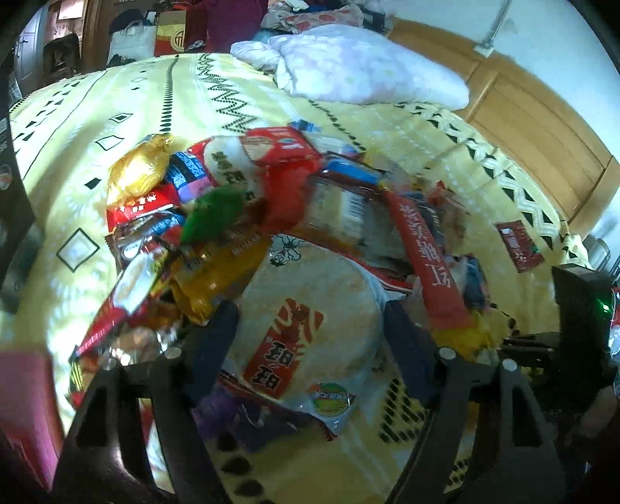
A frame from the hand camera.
depth of the round white rice-cracker pack near x=310, y=310: 108 mm
depth of point x=362, y=71: 533 mm
depth of point x=360, y=168: 191 mm
depth of point x=161, y=68: 506 mm
depth of point x=323, y=158: 193 mm
